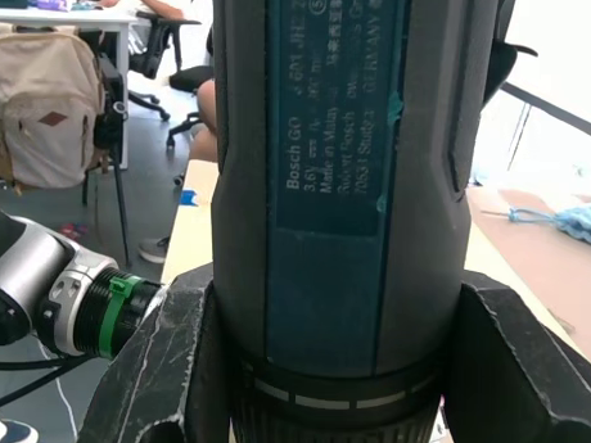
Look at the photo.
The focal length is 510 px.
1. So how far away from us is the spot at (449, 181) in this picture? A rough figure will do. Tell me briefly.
The range from the camera to the spot at (449, 181) is 0.06 meters.
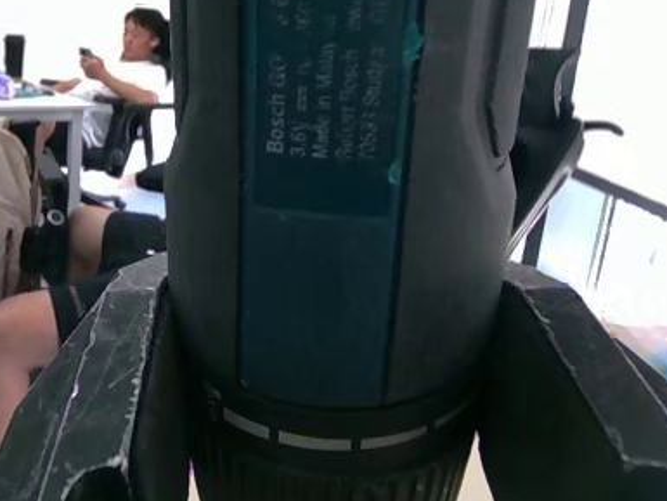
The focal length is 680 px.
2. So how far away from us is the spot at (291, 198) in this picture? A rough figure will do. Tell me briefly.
The range from the camera to the spot at (291, 198) is 0.06 meters.
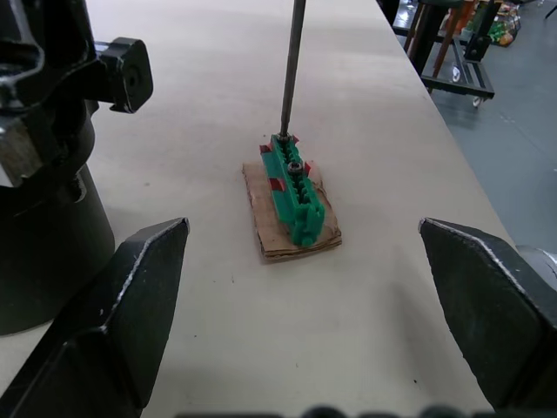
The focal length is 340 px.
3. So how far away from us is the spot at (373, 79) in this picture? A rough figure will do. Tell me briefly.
The range from the camera to the spot at (373, 79) is 0.22 meters.
